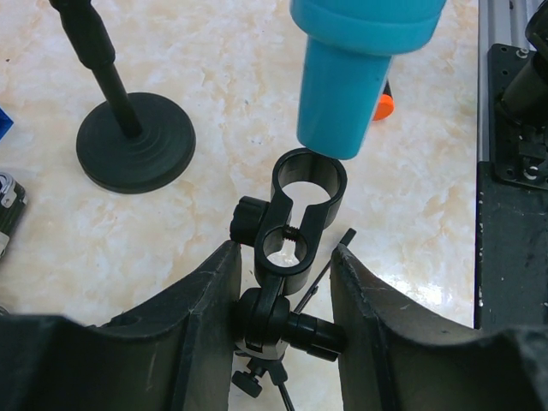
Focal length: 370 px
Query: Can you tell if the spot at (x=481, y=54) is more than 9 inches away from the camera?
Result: yep
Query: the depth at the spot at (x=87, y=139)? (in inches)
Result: roughly 13.7 inches
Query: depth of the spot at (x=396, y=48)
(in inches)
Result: roughly 2.9 inches
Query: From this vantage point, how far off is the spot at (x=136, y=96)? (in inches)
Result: roughly 14.7 inches
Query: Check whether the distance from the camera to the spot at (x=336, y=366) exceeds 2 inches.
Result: yep
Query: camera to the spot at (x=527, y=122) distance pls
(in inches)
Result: roughly 14.8 inches
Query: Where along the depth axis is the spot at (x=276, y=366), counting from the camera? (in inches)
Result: roughly 10.0 inches
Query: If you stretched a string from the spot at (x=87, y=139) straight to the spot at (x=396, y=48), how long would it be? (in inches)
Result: roughly 13.4 inches
